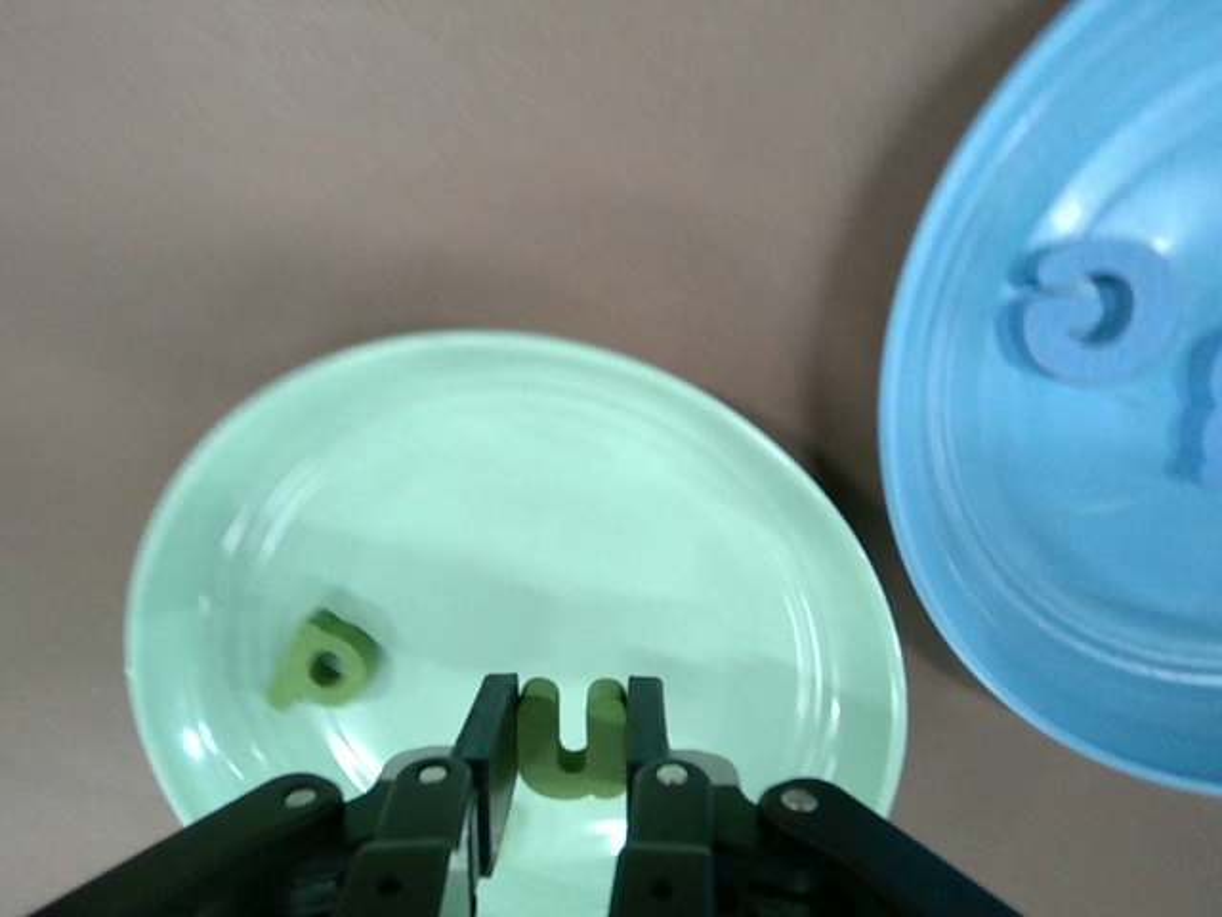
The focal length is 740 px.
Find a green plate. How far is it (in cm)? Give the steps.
Pixel: (503, 501)
Edge pixels: (135, 579), (870, 569)
Size in the image = sqrt((870 - 135)^2 + (579 - 569)^2) = 735 px
Actual size ≈ 17.7 cm
Distance from the camera = focal length * actual size / size in the image = 740 * 17.7 / 735 = 17.8 cm
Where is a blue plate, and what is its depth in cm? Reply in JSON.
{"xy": [1051, 425], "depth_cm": 17.5}
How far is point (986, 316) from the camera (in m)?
0.167
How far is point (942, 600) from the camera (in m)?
0.167
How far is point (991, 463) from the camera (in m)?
0.177
